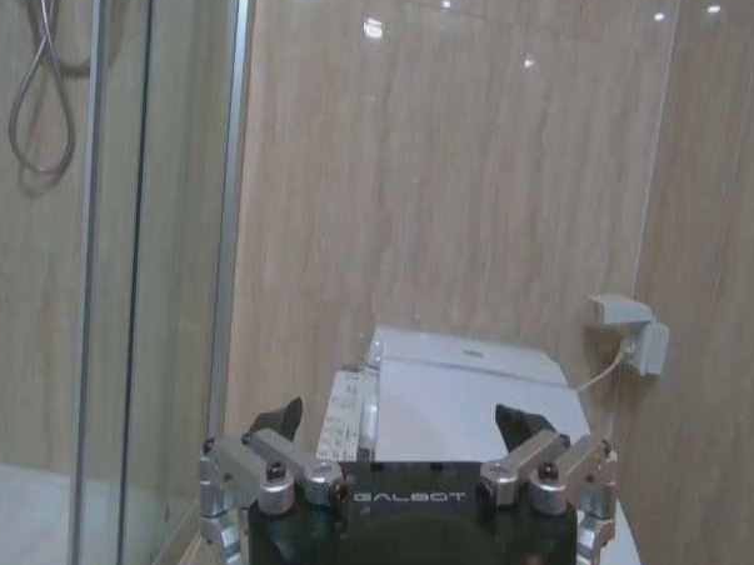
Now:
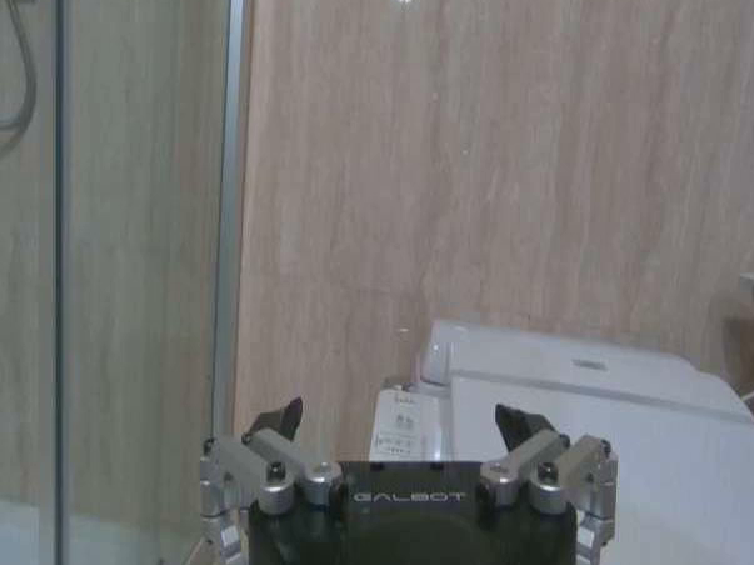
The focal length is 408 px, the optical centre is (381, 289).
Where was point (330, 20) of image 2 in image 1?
[305, 106]
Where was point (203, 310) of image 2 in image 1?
[207, 316]
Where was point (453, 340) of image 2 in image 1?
[391, 340]
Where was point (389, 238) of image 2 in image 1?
[346, 265]
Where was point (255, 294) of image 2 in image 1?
[245, 305]
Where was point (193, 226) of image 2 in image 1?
[203, 255]
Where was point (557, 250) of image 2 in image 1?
[468, 277]
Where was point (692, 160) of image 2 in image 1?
[560, 216]
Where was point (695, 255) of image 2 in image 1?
[564, 283]
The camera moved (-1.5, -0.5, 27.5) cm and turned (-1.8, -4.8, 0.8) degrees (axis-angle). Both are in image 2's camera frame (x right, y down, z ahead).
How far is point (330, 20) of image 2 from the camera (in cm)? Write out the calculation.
Match in image 1: (305, 106)
Lens distortion: small, but non-square pixels can throw off triangulation
Depth by eye ≈ 73.4 cm
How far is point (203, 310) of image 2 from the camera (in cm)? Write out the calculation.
Match in image 1: (207, 316)
Lens distortion: small
Without the rotation = (207, 316) rotated by (1.8, 4.8, -0.8) degrees = (247, 305)
Shift in x = 247 - 203 = 44 px
Pixels from centre = 247 - 381 = -134 px
Depth = (focal length × move right - pixels from centre × move ahead) / shift = (408 × (-1.5) - (-134) × 27.5) / 44 = (-612 - (-3685)) / 44 = 3073 / 44 = 69.8 cm
